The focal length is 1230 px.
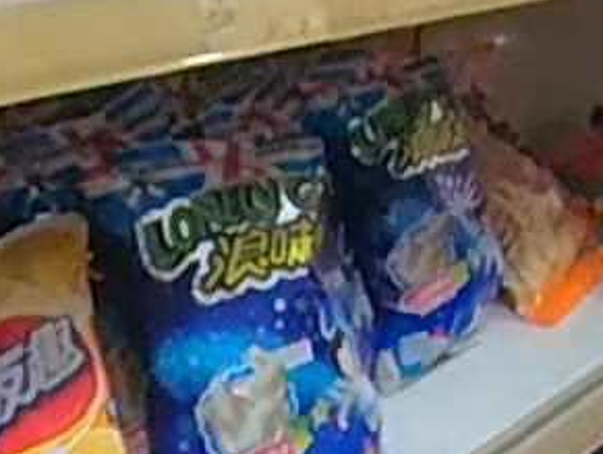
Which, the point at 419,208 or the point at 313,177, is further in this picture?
the point at 419,208

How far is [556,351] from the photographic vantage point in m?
1.00

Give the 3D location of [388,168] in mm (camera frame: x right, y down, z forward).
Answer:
(65, -43, 907)

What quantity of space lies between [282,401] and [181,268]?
9.2 centimetres

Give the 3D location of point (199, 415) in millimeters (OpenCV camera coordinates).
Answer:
(-54, 100, 654)

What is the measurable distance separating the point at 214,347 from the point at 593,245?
0.56 m

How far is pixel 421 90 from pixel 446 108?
0.04 metres

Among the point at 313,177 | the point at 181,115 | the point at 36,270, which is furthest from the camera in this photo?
the point at 181,115

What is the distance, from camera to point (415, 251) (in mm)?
899

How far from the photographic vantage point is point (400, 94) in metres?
0.93

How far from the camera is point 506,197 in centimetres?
104.5

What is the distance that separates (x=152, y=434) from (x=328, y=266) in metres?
0.21

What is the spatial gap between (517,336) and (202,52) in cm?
54.5

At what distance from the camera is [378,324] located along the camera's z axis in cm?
88.4

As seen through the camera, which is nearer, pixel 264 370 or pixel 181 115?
pixel 264 370

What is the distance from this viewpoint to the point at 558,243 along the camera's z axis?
1.08m

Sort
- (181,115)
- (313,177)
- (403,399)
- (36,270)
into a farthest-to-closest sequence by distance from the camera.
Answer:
(403,399), (181,115), (313,177), (36,270)

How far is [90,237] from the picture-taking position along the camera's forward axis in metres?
0.65

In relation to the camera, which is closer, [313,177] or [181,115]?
[313,177]

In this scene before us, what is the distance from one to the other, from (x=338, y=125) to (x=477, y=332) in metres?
0.21

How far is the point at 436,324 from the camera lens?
36.23 inches

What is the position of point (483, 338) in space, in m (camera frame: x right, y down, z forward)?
(0.144, 0.089, 0.965)

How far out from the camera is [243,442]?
655mm
